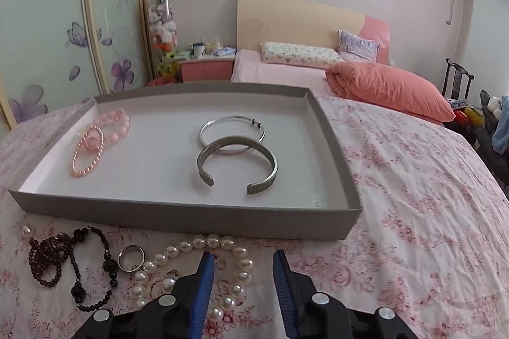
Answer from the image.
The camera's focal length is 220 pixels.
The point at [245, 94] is 1.9 cm above the table.
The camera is 12.7 cm above the table.
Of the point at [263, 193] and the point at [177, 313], the point at [263, 193] is lower.
